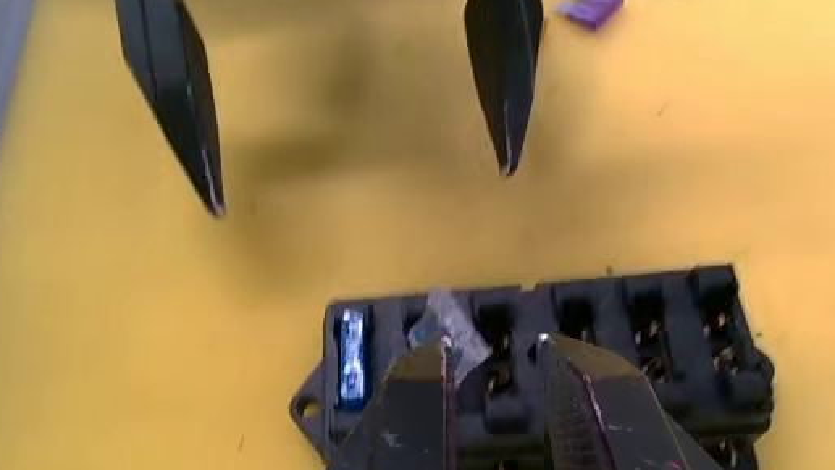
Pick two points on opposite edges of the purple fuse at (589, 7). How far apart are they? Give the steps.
Physical size ≈ 1.9 cm
Endpoints: (559, 3), (614, 12)
Size in the image = sqrt((614 - 559)^2 + (12 - 3)^2) = 56 px
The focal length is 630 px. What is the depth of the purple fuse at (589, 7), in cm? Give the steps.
Depth = focal length * physical size / size in the image = 630 * 1.9 / 56 = 21.4 cm
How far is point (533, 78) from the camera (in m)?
0.159
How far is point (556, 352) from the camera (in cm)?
9.3
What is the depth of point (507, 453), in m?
0.131
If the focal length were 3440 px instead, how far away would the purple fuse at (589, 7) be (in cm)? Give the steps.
Depth = focal length * physical size / size in the image = 3440 * 1.9 / 56 = 116.7 cm
